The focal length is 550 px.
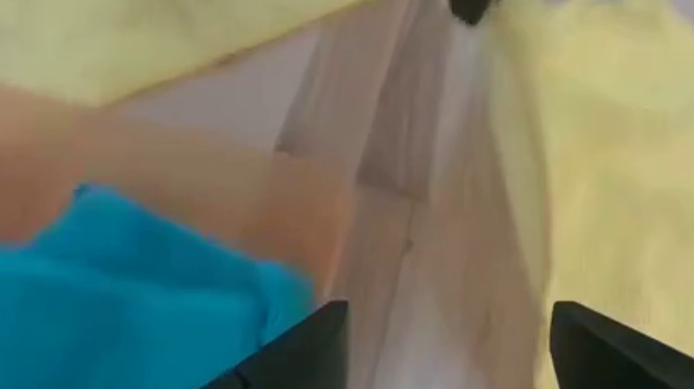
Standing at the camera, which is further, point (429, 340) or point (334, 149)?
point (334, 149)

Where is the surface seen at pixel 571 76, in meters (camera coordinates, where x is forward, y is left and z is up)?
(0.326, -0.137, 0.072)

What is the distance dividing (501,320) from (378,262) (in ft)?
0.216

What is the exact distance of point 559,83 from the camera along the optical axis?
1.057 ft

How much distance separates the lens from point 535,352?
0.823 ft

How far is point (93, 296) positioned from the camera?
0.721 feet

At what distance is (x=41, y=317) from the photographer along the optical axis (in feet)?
0.697

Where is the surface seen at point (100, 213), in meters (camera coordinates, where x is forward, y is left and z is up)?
(0.231, 0.099, -0.008)

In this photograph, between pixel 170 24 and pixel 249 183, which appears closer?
pixel 249 183

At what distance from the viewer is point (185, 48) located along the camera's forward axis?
1.000 ft

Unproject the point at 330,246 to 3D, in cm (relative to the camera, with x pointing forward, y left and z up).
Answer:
(26.4, 0.7, -2.5)

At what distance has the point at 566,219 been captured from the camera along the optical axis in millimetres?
281

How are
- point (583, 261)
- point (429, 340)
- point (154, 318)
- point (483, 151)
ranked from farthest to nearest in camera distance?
point (483, 151)
point (583, 261)
point (429, 340)
point (154, 318)

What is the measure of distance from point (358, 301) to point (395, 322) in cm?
2.0

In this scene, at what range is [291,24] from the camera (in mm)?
322

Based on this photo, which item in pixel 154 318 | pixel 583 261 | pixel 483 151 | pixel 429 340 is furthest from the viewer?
pixel 483 151

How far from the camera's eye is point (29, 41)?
0.965ft

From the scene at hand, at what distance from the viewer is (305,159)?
11.20 inches

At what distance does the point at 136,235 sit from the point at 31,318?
47mm

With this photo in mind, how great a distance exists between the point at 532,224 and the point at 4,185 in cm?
24.9

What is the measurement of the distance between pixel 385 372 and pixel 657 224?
0.560 feet

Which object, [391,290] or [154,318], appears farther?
[391,290]

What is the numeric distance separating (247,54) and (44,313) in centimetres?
16.6
